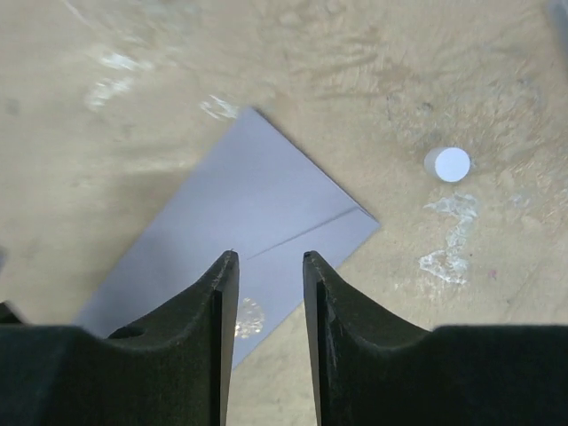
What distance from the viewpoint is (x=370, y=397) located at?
66 mm

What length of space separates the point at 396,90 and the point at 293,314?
0.521ft

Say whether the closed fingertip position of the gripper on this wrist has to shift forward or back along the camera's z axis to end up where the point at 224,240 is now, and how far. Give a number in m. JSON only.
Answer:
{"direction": "forward", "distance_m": 0.109}

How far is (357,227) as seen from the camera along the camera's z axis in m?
0.25

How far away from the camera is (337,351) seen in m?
0.10

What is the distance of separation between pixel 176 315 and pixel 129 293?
19.8 cm

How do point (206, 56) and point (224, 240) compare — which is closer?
point (206, 56)

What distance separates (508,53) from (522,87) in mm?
21

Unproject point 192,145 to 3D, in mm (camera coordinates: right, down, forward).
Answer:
(-59, -43, 247)

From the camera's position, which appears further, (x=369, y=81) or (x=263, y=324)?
(x=263, y=324)

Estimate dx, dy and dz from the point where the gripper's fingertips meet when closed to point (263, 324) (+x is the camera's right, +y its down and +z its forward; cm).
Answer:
(-0.9, 4.9, 11.8)

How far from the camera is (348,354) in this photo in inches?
3.34

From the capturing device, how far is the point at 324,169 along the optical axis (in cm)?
24.5

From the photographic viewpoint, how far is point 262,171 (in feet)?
0.81

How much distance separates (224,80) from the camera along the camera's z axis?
9.39 inches

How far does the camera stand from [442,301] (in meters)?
0.26

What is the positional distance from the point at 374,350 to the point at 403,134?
0.20 meters

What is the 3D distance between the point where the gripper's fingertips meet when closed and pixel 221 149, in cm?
12.5

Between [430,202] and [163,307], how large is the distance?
19.5 centimetres

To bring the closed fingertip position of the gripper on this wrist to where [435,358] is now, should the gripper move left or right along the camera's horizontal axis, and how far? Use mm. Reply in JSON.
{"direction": "right", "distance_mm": 23}

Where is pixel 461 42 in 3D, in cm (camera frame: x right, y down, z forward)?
(10.4, -10.0, 22.7)

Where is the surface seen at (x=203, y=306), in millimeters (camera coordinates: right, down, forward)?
(-21, 24, 99)

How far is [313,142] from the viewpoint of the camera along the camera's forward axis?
9.55 inches

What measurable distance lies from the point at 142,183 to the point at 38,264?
0.10 meters

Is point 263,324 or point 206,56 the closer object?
point 206,56
